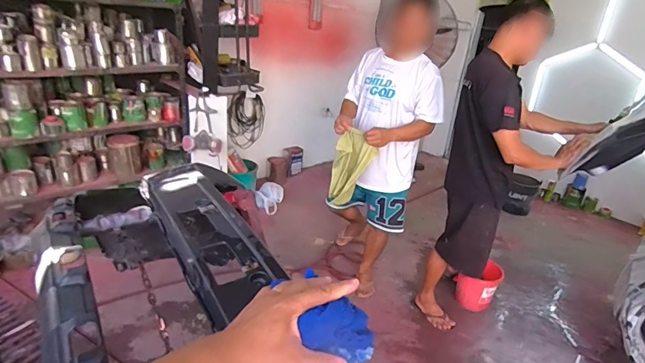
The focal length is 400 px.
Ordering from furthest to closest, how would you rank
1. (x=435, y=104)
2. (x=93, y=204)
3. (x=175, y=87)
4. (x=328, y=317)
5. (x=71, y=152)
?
(x=175, y=87)
(x=71, y=152)
(x=435, y=104)
(x=93, y=204)
(x=328, y=317)

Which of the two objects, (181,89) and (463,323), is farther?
(181,89)

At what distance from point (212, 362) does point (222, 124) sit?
2.296 meters

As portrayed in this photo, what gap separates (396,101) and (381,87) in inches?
4.41

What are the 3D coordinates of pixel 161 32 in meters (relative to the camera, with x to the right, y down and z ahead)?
(-0.927, -0.866, 2.473)

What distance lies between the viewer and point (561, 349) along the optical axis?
200.3 cm

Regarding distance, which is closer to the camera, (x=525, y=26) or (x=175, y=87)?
(x=525, y=26)

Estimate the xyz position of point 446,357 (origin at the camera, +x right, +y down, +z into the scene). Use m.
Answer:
(0.608, 0.858, 1.887)

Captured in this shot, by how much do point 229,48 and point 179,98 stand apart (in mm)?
431

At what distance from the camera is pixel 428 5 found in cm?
185.9

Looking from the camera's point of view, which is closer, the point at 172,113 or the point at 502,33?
the point at 502,33

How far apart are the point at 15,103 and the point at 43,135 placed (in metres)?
0.183

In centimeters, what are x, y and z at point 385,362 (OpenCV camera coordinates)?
(30.5, 86.4, 187.0)

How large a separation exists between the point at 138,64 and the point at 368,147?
1485 mm

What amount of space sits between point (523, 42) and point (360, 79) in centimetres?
77.2

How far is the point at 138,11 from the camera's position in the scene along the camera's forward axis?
2.411 m

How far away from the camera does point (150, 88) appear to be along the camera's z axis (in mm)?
2682

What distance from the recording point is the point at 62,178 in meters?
2.376

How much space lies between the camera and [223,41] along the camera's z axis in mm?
2506

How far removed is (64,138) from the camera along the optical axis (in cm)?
229.1

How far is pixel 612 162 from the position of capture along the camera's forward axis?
1.439 meters

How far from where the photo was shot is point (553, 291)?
8.047 feet

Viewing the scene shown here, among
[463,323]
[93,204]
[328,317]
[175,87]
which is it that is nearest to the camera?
[328,317]
